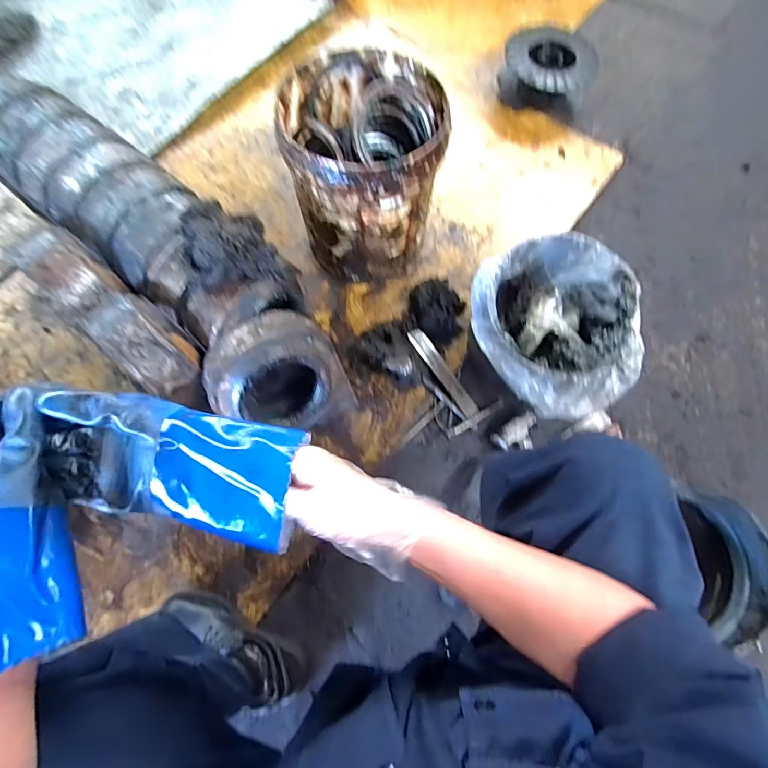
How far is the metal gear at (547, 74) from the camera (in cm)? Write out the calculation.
Edges: (499, 70), (597, 70)
Real size ≈ 27.6 cm
Apparent size = 597 − 499 = 98 px
Focal length ≈ 420 px
Distance from the camera = focal length × real size ÷ apparent size = 420 × 27.6 ÷ 98 = 118.3 cm
